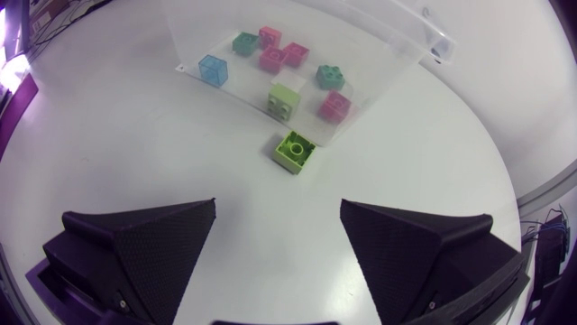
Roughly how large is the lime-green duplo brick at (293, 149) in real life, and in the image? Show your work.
Physical size ≈ 3.7 cm
Edges: (283, 166), (302, 137)
Size in pixels = √((302 - 283)² + (166 - 137)²) = 35 px
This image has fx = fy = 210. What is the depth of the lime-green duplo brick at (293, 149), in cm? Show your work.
Depth = focal length × physical size / size in pixels = 210 × 3.7 / 35 = 22.2 cm
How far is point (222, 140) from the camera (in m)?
0.216
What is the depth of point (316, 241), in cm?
18.4
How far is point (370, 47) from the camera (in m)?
0.106
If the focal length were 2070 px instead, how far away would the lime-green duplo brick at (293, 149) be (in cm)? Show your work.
Depth = focal length × physical size / size in pixels = 2070 × 3.7 / 35 = 218.8 cm
